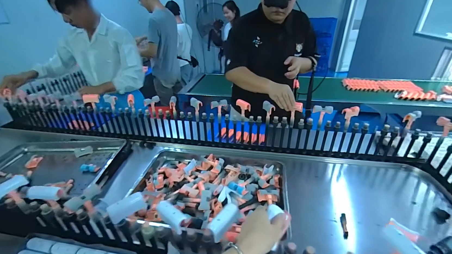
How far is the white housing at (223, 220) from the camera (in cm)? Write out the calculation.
Opposite edges: (237, 206), (213, 237)
True size ≈ 8.2 cm
Size in the image = √((237 − 213)² + (237 − 206)²) = 39 px
Focal length ≈ 210 px
Depth = focal length × true size ÷ size in the image = 210 × 8.2 ÷ 39 = 44.2 cm
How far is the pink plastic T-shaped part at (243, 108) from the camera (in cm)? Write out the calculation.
Opposite edges: (242, 100), (242, 116)
True size ≈ 7.6 cm
Size in the image = 116 − 100 = 16 px
Depth = focal length × true size ÷ size in the image = 210 × 7.6 ÷ 16 = 99.8 cm
